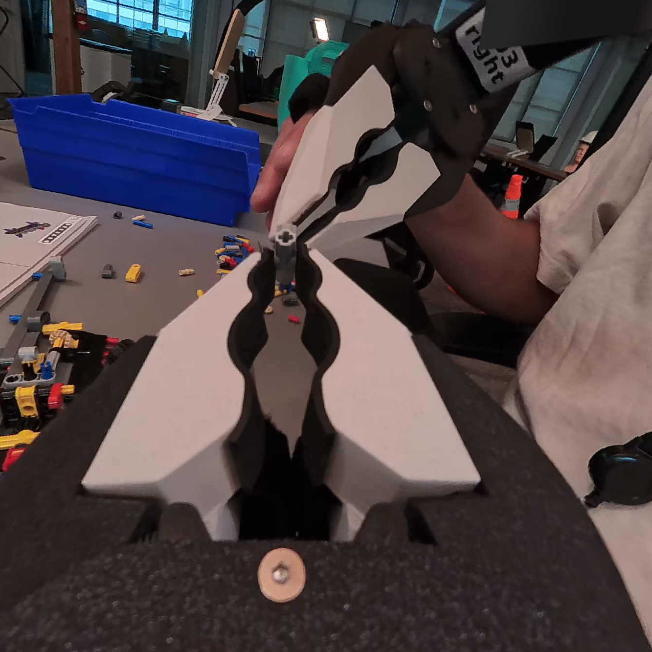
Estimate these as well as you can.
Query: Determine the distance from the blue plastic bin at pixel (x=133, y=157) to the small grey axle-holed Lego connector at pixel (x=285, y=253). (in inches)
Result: Somewhere around 16.7 in.
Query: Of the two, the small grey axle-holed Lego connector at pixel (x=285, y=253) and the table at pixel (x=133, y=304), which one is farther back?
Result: The farther one is the table.
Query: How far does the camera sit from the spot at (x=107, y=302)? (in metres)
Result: That's 0.306 m.
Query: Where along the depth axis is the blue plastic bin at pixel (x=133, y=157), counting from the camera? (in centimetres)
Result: Around 44.8 cm.
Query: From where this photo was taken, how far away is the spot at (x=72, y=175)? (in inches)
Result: Around 18.0 in.
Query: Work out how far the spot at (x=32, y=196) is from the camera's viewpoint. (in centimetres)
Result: The spot at (x=32, y=196) sits about 44.0 cm away.
